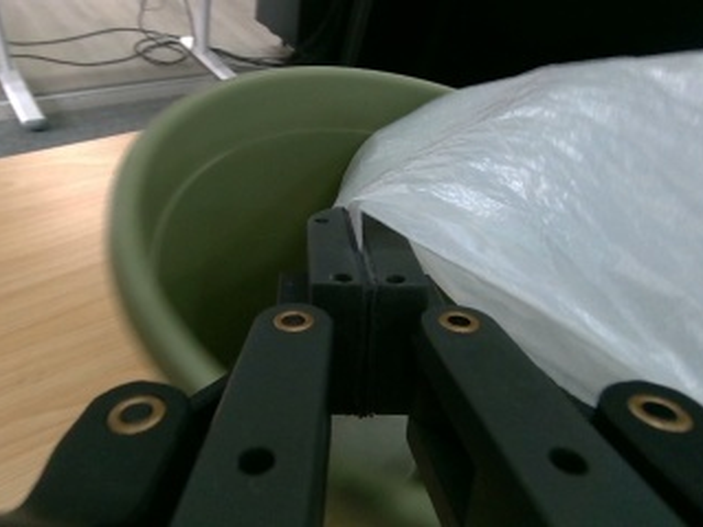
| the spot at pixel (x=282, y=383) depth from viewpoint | 6.1 cm |
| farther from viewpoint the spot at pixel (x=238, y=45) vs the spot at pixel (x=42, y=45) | the spot at pixel (x=238, y=45) |
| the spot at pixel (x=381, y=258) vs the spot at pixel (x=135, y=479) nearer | the spot at pixel (x=135, y=479) |
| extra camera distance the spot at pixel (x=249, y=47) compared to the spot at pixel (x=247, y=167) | 186.9 cm |
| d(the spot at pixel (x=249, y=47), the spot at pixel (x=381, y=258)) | 226.8 cm |
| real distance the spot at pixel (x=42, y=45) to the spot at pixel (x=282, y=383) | 221.1 cm |
